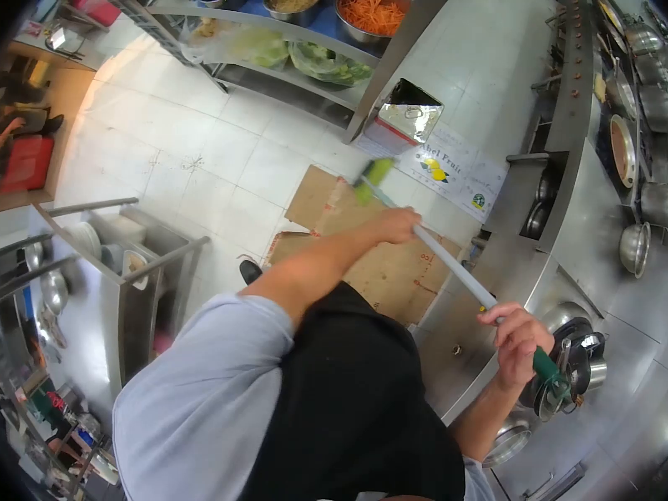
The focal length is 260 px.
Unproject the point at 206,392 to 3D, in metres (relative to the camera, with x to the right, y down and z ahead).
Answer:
(-0.092, 0.101, 0.148)

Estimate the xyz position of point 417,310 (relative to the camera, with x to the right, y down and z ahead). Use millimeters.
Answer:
(550, 398, 1618)

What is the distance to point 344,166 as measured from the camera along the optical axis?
1.34 meters

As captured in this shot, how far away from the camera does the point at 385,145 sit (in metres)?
1.32

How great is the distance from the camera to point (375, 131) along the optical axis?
129.9cm

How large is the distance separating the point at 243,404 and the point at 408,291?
1.52 m

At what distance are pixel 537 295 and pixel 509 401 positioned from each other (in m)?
0.65

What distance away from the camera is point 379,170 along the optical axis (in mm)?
1371

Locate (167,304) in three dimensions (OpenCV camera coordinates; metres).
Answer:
(-0.872, 0.277, 1.123)

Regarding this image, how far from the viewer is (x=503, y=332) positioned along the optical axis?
10.36 inches

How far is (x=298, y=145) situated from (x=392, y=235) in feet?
3.33

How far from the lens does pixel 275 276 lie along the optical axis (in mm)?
358

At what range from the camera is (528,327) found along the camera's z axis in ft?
0.76

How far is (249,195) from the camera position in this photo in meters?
1.36

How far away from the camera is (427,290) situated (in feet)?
5.14

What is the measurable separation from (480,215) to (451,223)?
0.23m
